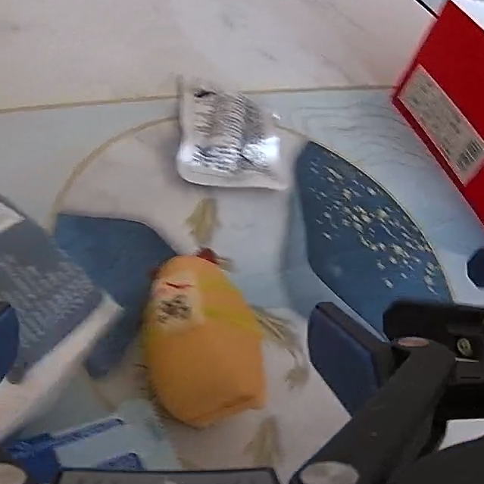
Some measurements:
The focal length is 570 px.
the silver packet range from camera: 13.5in
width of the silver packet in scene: 2.5in
